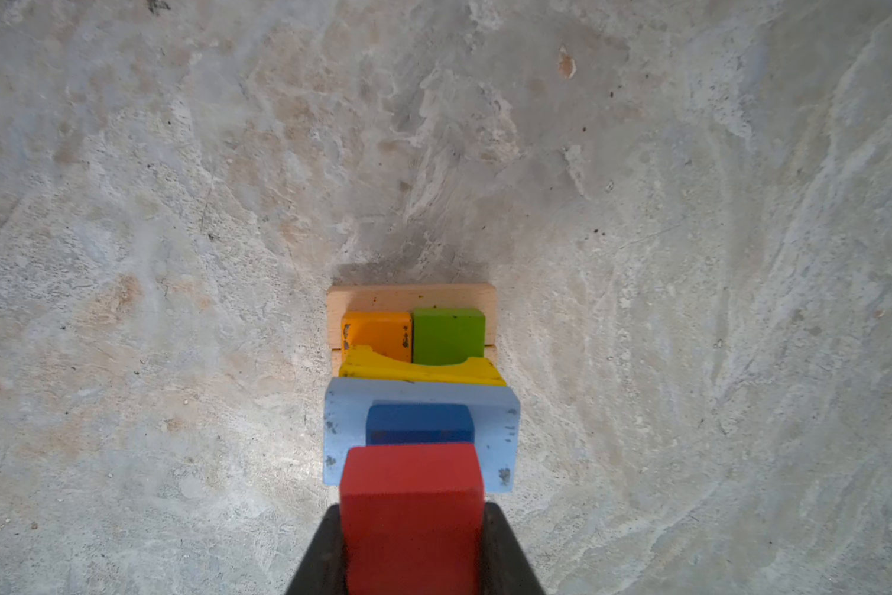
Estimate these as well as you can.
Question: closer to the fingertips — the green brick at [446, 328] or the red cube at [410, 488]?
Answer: the red cube

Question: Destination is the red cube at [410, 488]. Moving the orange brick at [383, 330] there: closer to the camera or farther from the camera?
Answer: closer

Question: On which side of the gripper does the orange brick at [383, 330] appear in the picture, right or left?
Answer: left

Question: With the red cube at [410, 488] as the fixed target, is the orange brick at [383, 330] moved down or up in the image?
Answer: down

